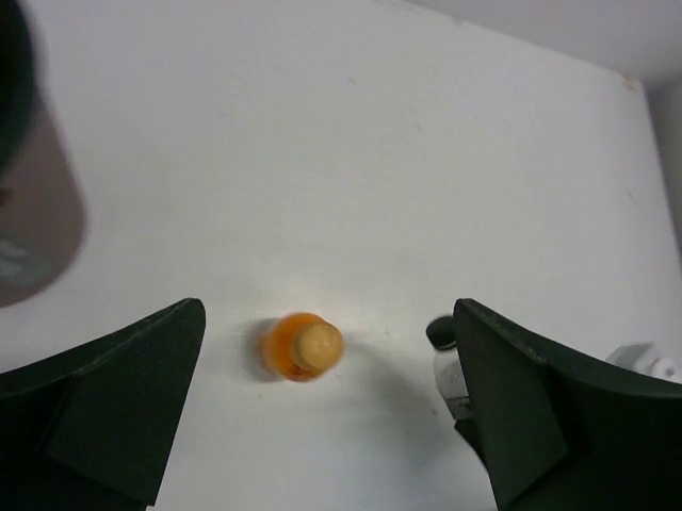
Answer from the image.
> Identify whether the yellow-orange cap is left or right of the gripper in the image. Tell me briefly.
In the photo, the yellow-orange cap is found to the left of the gripper.
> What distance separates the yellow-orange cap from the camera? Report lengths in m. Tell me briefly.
The distance from the camera to the yellow-orange cap is 0.328 metres.
